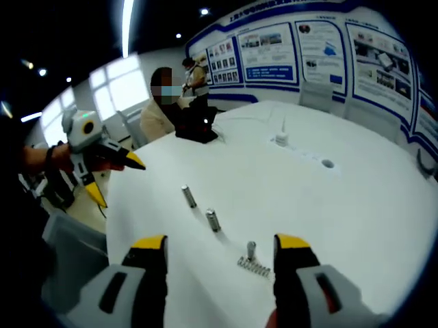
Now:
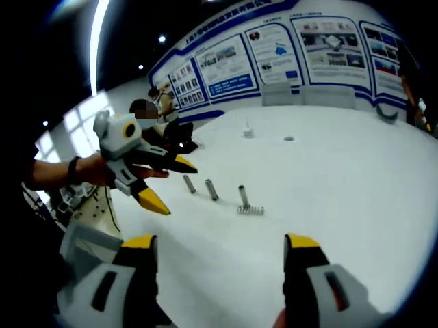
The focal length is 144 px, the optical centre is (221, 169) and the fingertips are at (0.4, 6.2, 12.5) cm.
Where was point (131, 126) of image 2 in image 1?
[89, 124]
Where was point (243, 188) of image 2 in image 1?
[254, 246]
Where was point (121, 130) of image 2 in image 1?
[81, 127]
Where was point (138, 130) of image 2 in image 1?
[97, 127]
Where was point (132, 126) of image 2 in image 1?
[90, 124]
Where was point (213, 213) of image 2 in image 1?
[209, 249]
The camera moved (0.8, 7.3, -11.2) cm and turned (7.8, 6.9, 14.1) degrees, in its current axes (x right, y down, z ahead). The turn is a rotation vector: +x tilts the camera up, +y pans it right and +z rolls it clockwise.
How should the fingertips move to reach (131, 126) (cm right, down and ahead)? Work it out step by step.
Match in image 1: (89, 124)
Lens distortion: too large to triangulate
Estimated depth ≈ 18.8 cm
Right of the camera ≈ -14.3 cm
Down from the camera ≈ -6.7 cm
From the fingertips = (right, down, depth) - fingertips = (-14.3, -6.7, 18.8) - (0.4, 6.2, 12.5) = (-14.7, -12.9, 6.3) cm
Would closing now pinch that exact spot? no
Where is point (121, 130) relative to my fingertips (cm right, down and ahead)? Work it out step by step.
Match in image 1: (81, 127)
Lens distortion: too large to triangulate
Estimated depth ≈ 17.5 cm
Right of the camera ≈ -15.2 cm
Down from the camera ≈ -5.9 cm
From the fingertips = (right, down, depth) - fingertips = (-15.2, -5.9, 17.5) - (0.4, 6.2, 12.5) = (-15.6, -12.1, 5.0) cm
Would closing now pinch that exact spot? no
